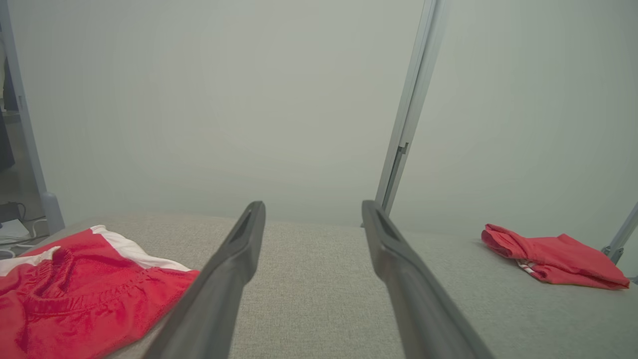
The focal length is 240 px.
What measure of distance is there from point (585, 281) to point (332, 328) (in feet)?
1.502

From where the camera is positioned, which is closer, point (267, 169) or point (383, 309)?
point (383, 309)

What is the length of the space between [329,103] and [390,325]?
0.530 metres

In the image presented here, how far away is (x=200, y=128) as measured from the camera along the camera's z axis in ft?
2.045

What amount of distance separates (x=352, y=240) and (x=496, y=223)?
693mm

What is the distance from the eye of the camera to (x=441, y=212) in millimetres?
799

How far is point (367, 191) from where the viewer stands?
73.8 centimetres

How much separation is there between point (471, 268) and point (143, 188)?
795 millimetres

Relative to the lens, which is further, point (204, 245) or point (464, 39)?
point (464, 39)

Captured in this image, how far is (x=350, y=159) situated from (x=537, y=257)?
45.6cm

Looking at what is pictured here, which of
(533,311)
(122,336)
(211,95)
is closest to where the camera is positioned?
(122,336)

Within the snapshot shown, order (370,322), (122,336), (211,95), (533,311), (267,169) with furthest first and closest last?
(267,169) → (211,95) → (533,311) → (370,322) → (122,336)

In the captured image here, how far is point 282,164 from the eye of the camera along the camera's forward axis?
0.681m

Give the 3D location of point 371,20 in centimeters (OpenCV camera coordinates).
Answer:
(12.7, -40.8, 57.0)

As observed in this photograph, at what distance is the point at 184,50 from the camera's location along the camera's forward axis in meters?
0.554

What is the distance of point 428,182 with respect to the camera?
0.754 meters

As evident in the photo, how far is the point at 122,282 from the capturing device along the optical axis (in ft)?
0.800

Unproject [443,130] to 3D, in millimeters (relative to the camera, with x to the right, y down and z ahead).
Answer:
(361, -175, 695)

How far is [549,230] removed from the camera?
2.834 feet

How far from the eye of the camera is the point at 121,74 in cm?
55.8

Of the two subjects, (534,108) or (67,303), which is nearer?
(67,303)

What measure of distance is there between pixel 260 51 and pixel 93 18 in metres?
0.378

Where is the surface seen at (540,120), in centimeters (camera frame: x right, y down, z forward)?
(66.6, -21.4, 70.4)
